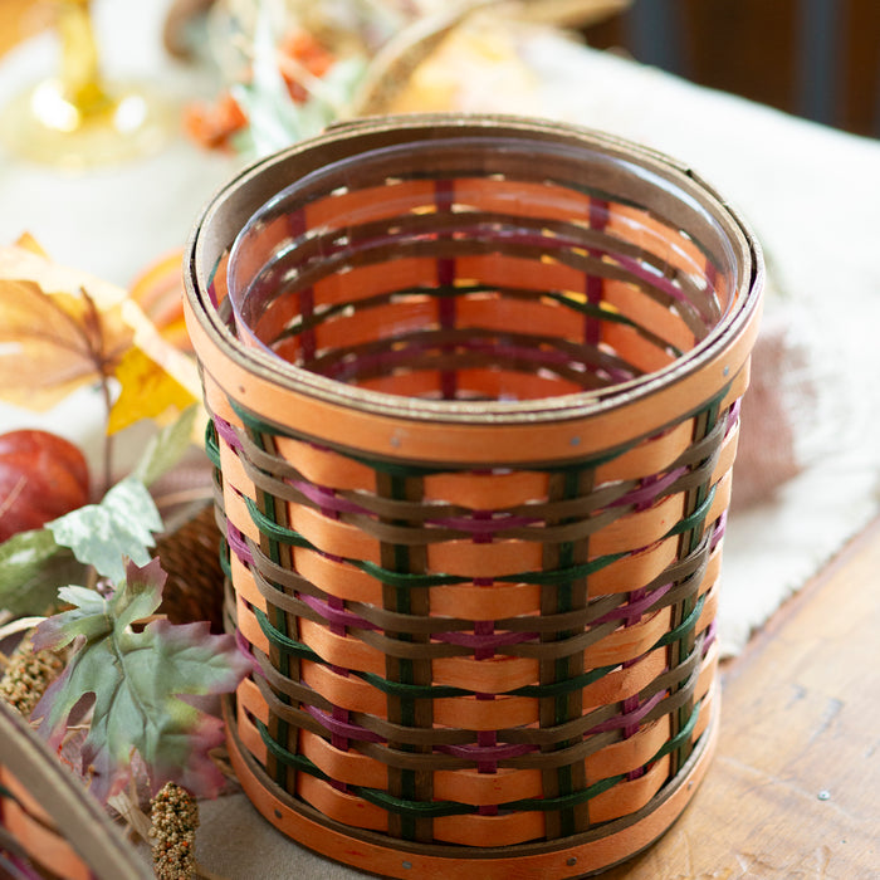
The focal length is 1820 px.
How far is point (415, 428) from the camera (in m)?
0.50
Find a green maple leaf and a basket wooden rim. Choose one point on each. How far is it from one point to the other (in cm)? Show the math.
Green maple leaf: pixel (140, 685), depth ≈ 56.7 cm
Basket wooden rim: pixel (456, 420), depth ≈ 49.7 cm
Difference across the image ≈ 12.8 cm
Depth difference = 56.7 − 49.7 = 7.0 cm
Straight-line distance = √(difference across the image² + depth difference²) = √(12.8² + 7.0²) = 14.6 cm
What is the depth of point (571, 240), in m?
0.66
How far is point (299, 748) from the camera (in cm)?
59.5
